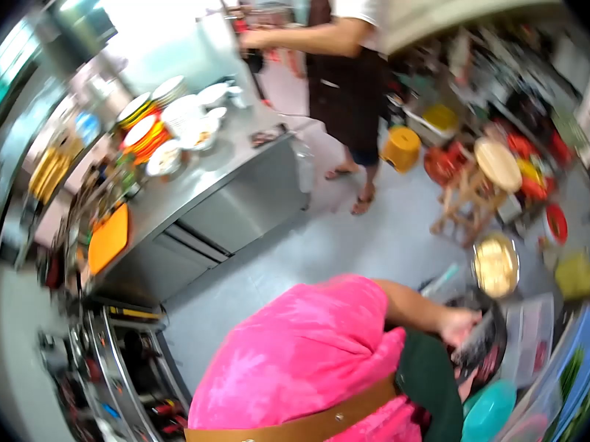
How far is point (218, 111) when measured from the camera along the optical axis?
0.926 m

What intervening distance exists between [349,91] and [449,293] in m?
0.826

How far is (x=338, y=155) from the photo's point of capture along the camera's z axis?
5.197ft

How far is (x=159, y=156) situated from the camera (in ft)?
2.970

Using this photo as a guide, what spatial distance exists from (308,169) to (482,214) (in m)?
1.086

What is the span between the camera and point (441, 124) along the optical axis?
5.417 ft

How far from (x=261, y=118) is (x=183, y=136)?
15.32 inches

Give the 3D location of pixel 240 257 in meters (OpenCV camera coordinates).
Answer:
(-0.374, 0.248, 1.513)

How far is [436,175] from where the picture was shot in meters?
1.379

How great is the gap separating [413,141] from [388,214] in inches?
20.94

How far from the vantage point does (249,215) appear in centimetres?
152.8

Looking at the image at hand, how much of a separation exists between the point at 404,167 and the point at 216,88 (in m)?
1.279

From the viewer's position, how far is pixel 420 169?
148.8 centimetres

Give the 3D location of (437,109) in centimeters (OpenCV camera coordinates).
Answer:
(128.7, -102.3, 157.6)

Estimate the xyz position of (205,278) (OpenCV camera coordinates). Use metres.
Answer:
(-0.625, 0.400, 1.465)

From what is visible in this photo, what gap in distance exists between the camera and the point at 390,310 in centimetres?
31.5

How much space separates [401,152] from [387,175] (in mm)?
222

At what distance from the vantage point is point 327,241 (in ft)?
4.994
